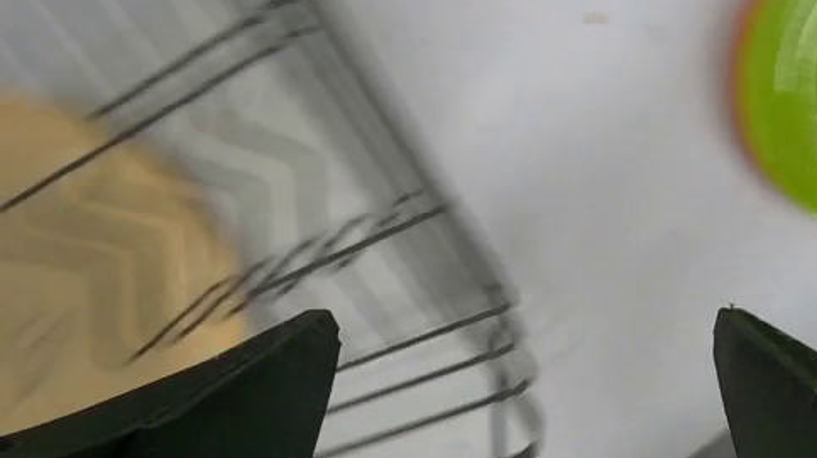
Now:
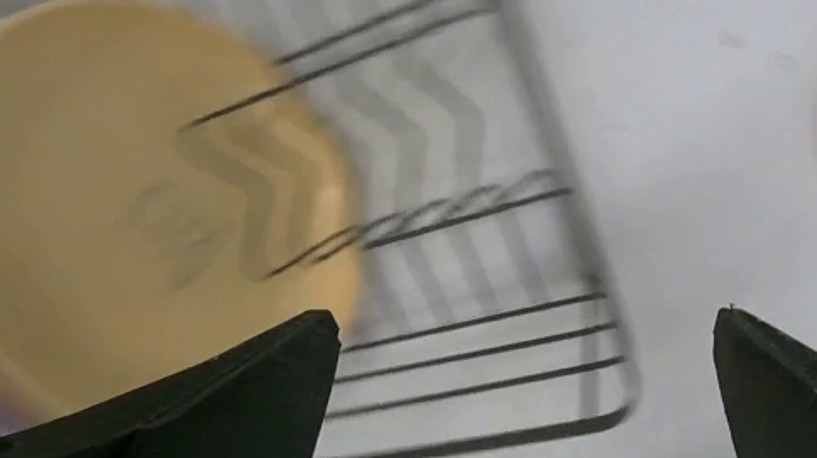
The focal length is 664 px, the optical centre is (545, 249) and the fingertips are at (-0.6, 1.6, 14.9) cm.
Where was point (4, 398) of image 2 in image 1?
out of view
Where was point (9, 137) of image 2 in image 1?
out of view
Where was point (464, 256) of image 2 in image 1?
[352, 289]
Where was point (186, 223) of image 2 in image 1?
[19, 323]
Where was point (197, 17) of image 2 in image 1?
out of view
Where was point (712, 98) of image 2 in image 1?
[584, 83]
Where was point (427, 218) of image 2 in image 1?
[299, 261]
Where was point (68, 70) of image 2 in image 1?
out of view
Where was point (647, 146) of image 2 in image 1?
[521, 145]
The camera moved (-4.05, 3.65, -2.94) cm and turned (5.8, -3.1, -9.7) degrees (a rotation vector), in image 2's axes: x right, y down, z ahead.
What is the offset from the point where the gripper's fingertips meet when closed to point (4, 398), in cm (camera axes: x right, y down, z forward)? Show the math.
Match in image 1: out of view, so can't triangulate
Depth ~ 23.4 cm
Right of the camera ~ -19.4 cm
Down from the camera ~ 5.3 cm
Offset = (right, down, depth) - fingertips = (-19.4, 5.3, 23.4) - (-0.6, 1.6, 14.9) = (-18.8, 3.7, 8.5) cm
Is that point where the fingertips would close? no
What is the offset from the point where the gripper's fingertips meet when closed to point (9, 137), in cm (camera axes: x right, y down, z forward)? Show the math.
Match in image 1: out of view, so can't triangulate
Depth ~ 26.6 cm
Right of the camera ~ -21.8 cm
Down from the camera ~ -4.5 cm
Offset = (right, down, depth) - fingertips = (-21.8, -4.5, 26.6) - (-0.6, 1.6, 14.9) = (-21.2, -6.1, 11.7) cm
Is that point where the fingertips would close? no
